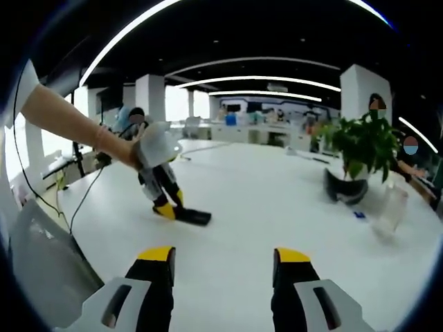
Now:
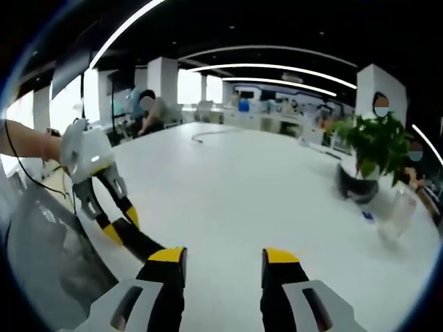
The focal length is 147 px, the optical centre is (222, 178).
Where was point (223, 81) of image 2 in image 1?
[210, 96]
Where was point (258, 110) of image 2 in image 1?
[245, 122]
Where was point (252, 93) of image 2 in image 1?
[238, 105]
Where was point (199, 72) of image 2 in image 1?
[186, 88]
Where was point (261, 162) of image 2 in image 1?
[250, 174]
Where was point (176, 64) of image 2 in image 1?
[163, 81]
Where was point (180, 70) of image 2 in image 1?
[167, 87]
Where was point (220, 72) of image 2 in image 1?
[206, 87]
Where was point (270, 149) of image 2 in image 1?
[258, 161]
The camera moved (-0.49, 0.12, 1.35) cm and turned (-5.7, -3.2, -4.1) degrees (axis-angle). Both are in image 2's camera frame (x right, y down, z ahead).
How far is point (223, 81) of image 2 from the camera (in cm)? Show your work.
Same point in image 1: (210, 96)
Lens distortion: too large to triangulate
Depth by eye ~ 465.1 cm
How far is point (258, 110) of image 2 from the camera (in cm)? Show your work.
Same point in image 1: (245, 122)
Lens distortion: too large to triangulate
Depth by eye ~ 295.1 cm
